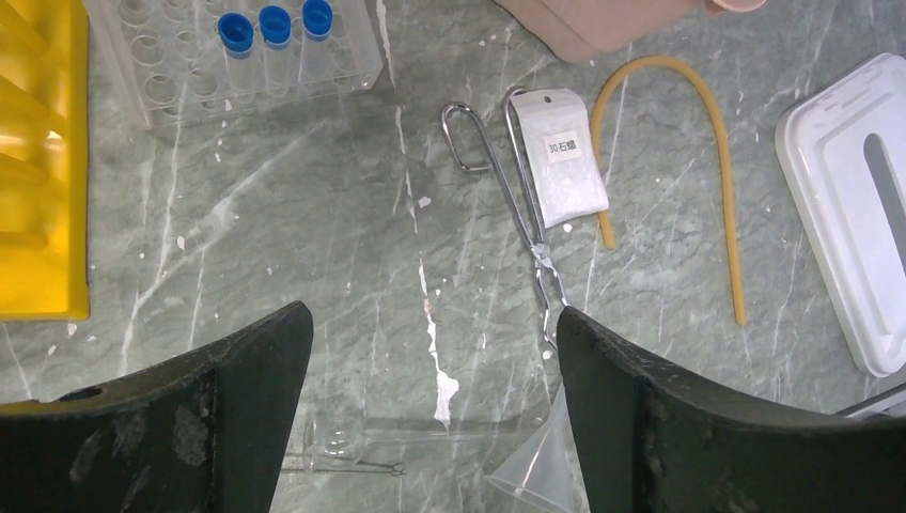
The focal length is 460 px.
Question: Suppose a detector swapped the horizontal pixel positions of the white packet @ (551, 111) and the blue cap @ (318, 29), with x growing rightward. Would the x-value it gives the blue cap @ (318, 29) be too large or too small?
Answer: too large

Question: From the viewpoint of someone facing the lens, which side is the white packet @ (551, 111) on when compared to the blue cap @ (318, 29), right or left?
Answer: left

